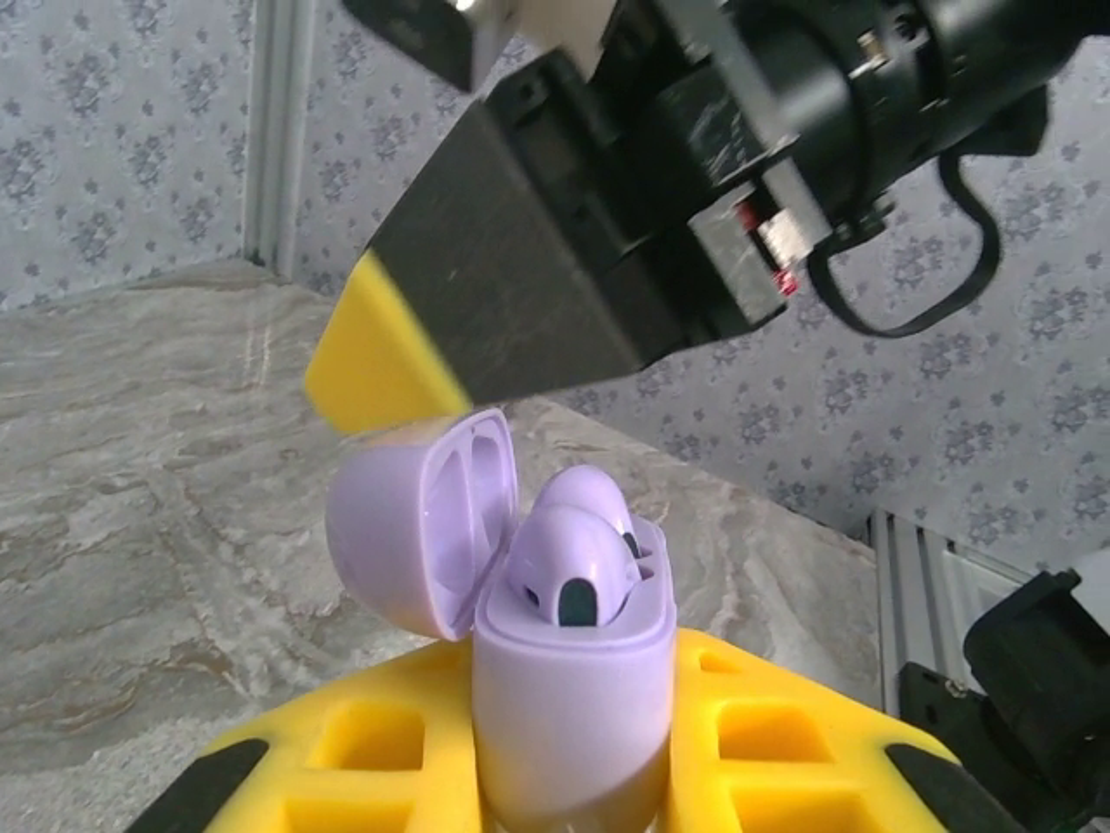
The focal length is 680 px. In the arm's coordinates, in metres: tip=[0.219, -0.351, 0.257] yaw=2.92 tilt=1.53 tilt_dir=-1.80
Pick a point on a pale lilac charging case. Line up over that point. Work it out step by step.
Pale lilac charging case: at (571, 712)
Spot straight below the gripper: (573, 673)
Gap right in the picture ≈ -0.006 m
Gap up in the picture ≈ -0.025 m
Picture right, in the arm's axes = (cos(yaw), sin(yaw)) = (cos(2.92), sin(2.92)) = (-0.976, 0.220)
Picture up, in the arm's axes = (-sin(yaw), cos(yaw)) = (-0.220, -0.976)
Move = gap right × picture right + gap up × picture up = -0.006 × (-0.976, 0.220) + (-0.025) × (-0.220, -0.976) = (0.011, 0.023) m
New position = tip + move = (0.219, -0.351) + (0.011, 0.023) = (0.230, -0.328) m
Distance to move = √(0.011² + 0.023²) = 0.025 m
Already lined up (within 0.02 m)? 0.025 ≥ 0.02, so no
